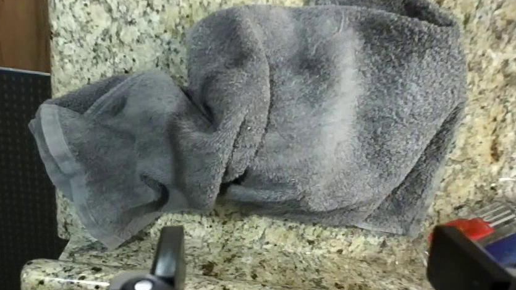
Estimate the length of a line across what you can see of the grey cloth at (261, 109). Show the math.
Physical span ≈ 47.3 cm
Opposite edges: (31, 120), (465, 101)
Span in the image = √((465 - 31)² + (120 - 101)²) = 434 px
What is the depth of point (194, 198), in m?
0.399
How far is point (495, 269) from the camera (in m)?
0.127
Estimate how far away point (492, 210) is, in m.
0.531
